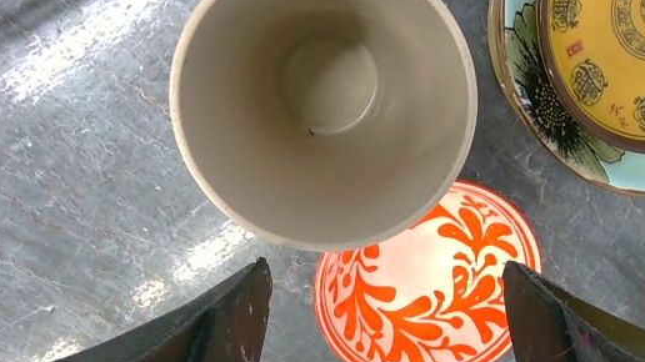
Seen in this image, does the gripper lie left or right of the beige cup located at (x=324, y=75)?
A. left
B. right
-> B
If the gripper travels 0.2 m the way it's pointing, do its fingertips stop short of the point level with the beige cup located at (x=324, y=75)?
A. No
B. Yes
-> A
